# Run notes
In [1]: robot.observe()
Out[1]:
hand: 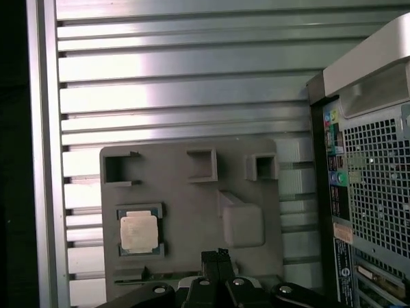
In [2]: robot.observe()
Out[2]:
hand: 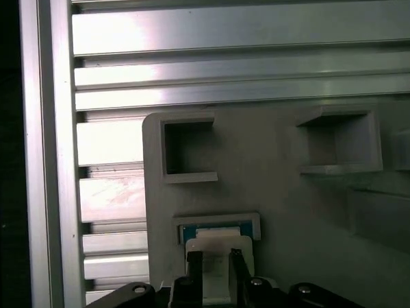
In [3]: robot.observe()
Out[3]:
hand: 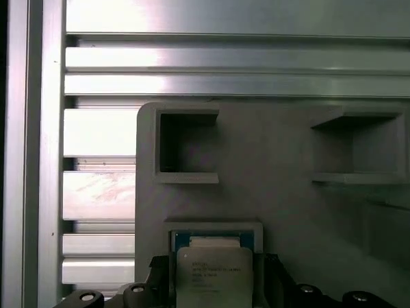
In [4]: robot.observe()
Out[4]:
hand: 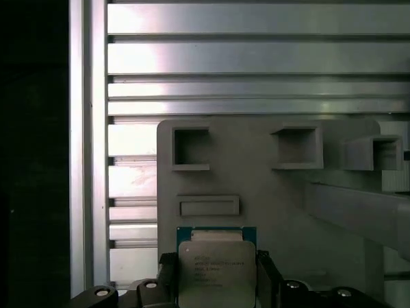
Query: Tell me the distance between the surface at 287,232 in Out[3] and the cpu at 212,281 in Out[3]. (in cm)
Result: 5.5 centimeters.
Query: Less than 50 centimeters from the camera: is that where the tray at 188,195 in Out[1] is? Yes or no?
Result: Yes.
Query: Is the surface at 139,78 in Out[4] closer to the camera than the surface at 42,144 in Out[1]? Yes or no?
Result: Yes.
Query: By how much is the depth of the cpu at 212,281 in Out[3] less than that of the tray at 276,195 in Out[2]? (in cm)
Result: 4.1 centimeters.
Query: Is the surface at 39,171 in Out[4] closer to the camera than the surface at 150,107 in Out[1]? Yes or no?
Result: No.
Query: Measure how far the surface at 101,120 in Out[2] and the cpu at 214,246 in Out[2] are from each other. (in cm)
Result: 11.9 centimeters.
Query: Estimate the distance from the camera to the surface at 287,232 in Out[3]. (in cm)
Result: 16.8 centimeters.
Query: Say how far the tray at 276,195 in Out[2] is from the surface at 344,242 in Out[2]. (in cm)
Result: 5.8 centimeters.
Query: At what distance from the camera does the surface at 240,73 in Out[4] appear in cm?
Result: 27.0 centimeters.
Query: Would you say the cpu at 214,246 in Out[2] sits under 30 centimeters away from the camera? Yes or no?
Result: Yes.
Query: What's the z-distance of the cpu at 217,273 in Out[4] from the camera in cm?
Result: 14.5 centimeters.
